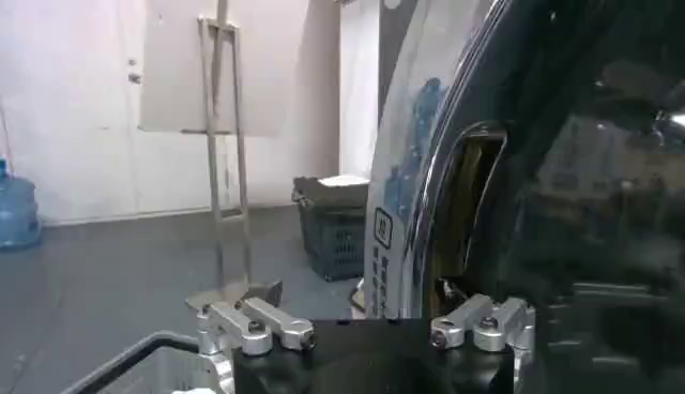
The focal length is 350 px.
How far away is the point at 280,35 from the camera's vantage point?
147.6 centimetres

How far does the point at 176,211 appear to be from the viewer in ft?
10.144

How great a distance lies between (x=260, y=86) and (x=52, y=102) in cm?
215.1

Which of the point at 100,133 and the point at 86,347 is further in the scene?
the point at 100,133

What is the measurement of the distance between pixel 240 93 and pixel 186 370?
41.06 inches

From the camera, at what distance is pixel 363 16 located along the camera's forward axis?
1.819 metres

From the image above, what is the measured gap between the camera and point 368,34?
1.784m

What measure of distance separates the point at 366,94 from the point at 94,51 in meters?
2.286

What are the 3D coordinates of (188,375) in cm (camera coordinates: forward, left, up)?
(70.1, 31.7, -35.0)

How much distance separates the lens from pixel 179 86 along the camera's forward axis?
1231 millimetres

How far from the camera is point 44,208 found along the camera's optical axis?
263.5 centimetres

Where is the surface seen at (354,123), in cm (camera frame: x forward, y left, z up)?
(200.1, -5.7, 44.9)

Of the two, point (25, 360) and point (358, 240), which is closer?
point (25, 360)

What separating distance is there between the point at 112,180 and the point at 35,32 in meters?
1.143

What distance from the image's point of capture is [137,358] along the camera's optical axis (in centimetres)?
71.5

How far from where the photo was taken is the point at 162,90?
1194mm

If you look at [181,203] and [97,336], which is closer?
[97,336]

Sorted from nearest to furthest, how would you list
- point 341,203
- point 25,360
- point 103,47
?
1. point 25,360
2. point 341,203
3. point 103,47

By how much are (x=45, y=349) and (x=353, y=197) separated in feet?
4.205

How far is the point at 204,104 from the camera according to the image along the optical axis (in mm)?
1325

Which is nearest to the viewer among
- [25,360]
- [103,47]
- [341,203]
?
[25,360]

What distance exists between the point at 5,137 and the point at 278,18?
2419 millimetres

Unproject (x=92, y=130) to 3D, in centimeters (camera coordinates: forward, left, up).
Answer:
(272.5, 199.5, 57.0)
